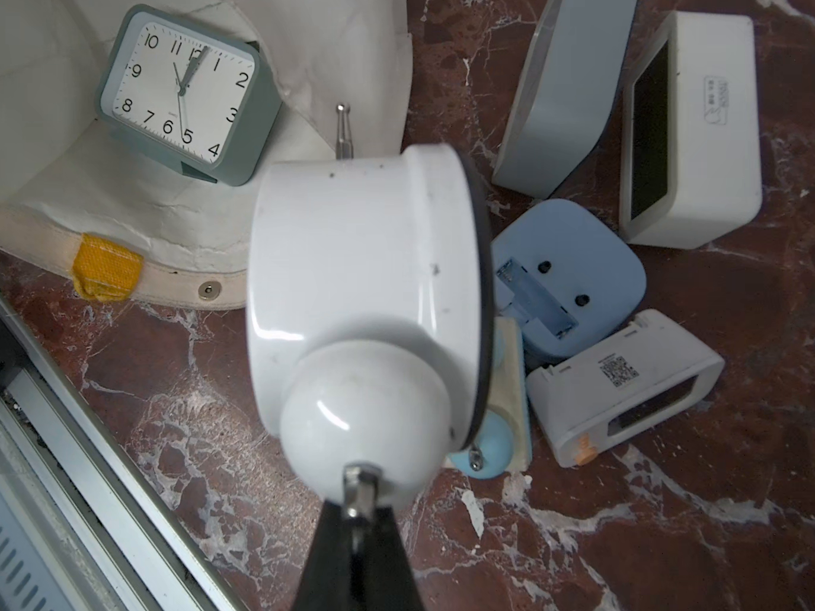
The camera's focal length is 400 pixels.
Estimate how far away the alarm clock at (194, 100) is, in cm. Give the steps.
True size: about 13.2 cm
Edges: (107, 67), (269, 129)
Size in pixels = sqrt((269 - 107)^2 + (129 - 67)^2) = 173 px
Distance from the camera = focal length * true size / size in pixels = 400 * 13.2 / 173 = 30.5 cm
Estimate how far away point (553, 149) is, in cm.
24.3
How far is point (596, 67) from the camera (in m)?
0.227
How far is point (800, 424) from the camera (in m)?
0.255
